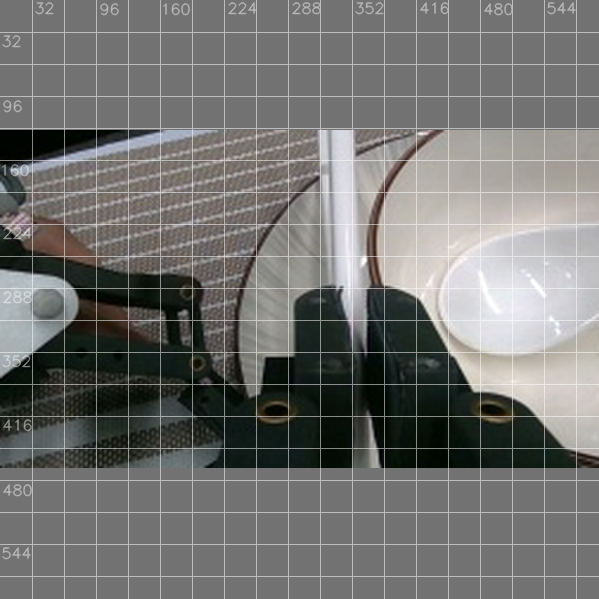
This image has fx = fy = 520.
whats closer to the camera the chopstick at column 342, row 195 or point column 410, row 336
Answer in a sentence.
Of the two, the chopstick at column 342, row 195 and point column 410, row 336, the one nearest the camera is point column 410, row 336.
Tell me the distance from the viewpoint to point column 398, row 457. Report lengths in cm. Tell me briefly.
The depth at point column 398, row 457 is 7.6 centimetres.
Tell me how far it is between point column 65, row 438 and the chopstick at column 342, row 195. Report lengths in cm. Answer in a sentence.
A string stretched from point column 65, row 438 to the chopstick at column 342, row 195 would measure 15.2 centimetres.
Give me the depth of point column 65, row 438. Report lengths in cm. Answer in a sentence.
Along the camera's viewing axis, point column 65, row 438 is 20.1 centimetres out.
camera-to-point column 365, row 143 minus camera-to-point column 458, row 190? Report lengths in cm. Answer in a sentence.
The depth gap between point column 458, row 190 and the farther point column 365, row 143 is 9.5 centimetres.
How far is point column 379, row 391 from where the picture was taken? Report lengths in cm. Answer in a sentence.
Measured from the camera, point column 379, row 391 is 8.4 centimetres away.
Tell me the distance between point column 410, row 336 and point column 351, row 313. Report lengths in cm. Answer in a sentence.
The segment joining point column 410, row 336 and point column 351, row 313 has a length of 2.1 centimetres.
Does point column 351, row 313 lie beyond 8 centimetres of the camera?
Yes.
